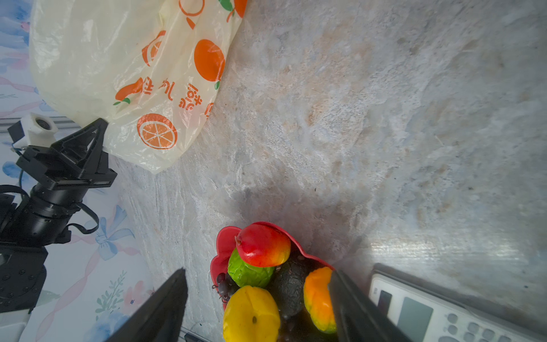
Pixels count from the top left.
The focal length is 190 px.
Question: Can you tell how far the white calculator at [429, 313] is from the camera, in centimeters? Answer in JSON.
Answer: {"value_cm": 19.2}

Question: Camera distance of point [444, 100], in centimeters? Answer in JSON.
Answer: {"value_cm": 16.1}

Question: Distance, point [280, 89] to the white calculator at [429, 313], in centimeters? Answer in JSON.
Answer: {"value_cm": 27.6}

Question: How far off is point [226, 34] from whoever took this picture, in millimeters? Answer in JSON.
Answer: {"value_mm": 250}

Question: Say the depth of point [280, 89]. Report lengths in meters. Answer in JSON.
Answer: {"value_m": 0.243}

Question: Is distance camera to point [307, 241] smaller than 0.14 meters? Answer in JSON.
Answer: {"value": false}

